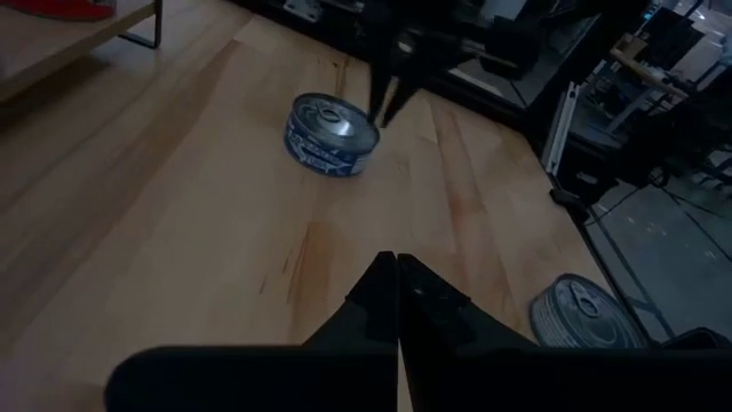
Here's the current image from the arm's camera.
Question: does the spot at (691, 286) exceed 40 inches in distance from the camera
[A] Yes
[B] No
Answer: [A] Yes

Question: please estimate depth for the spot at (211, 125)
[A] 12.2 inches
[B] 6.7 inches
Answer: [A] 12.2 inches

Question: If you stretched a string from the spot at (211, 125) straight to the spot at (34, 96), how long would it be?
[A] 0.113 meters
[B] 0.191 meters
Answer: [A] 0.113 meters

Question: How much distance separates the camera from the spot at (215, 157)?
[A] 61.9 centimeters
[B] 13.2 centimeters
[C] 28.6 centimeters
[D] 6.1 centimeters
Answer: [C] 28.6 centimeters

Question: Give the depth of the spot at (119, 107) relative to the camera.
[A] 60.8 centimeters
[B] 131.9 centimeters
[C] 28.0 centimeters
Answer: [C] 28.0 centimeters

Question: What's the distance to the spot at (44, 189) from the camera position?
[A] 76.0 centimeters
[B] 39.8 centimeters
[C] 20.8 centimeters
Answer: [C] 20.8 centimeters

